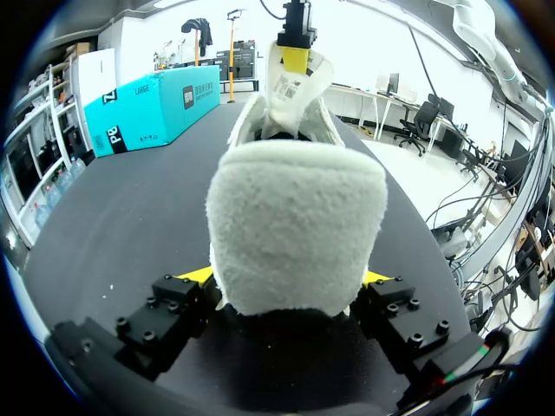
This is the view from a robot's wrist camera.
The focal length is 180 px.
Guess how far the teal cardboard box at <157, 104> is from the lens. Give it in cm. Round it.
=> 24 centimeters
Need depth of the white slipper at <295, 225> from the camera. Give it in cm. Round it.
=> 5 centimeters
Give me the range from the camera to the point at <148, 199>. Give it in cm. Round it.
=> 19 centimeters
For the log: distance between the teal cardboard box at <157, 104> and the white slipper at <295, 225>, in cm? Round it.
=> 36 centimeters
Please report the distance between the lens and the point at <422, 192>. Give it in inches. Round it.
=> 62 inches
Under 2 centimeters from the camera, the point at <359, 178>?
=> Nope
